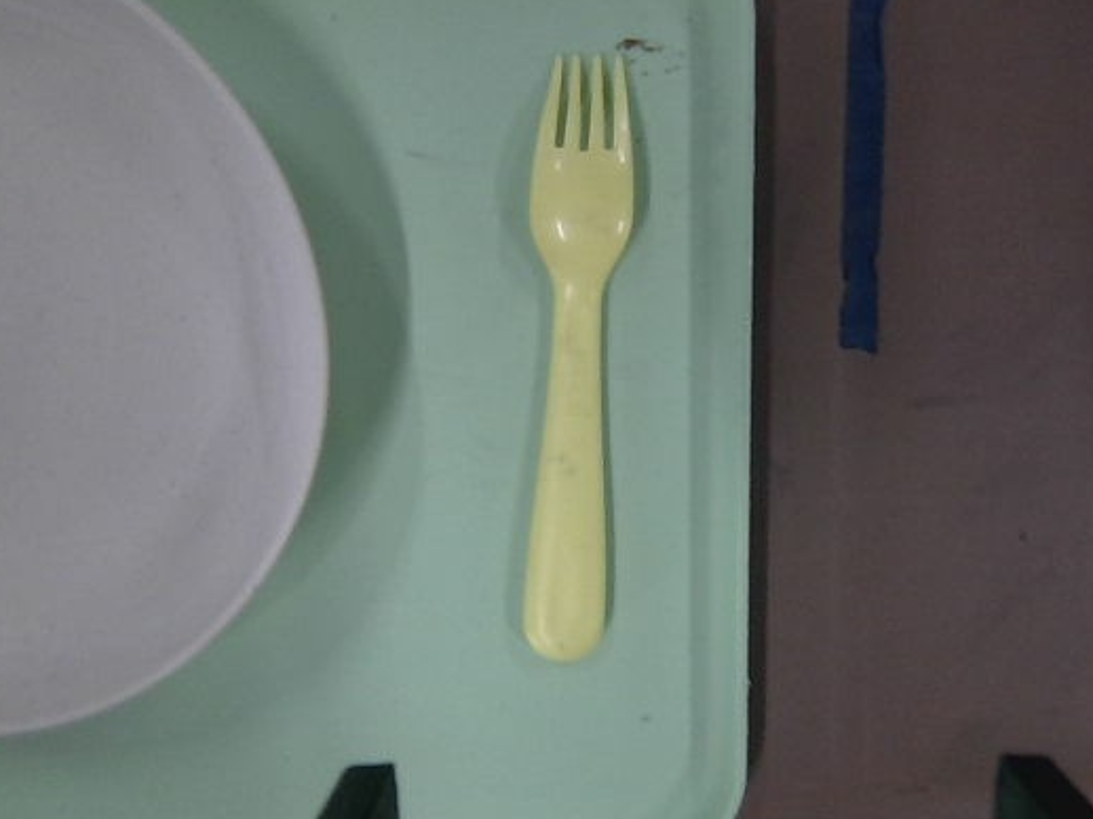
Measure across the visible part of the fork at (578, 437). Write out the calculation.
Real size: about 15.5 cm
Endpoints: (575, 659), (584, 90)
Size in pixels = sqrt((584 - 575)^2 + (659 - 90)^2) = 569 px
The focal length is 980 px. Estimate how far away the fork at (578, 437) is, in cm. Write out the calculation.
Distance from the camera = focal length * real size / size in pixels = 980 * 15.5 / 569 = 26.7 cm
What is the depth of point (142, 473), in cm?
27.5
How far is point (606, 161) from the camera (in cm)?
25.4
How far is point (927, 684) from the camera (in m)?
0.290
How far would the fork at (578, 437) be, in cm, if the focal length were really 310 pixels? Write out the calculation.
Distance from the camera = focal length * real size / size in pixels = 310 * 15.5 / 569 = 8.4 cm
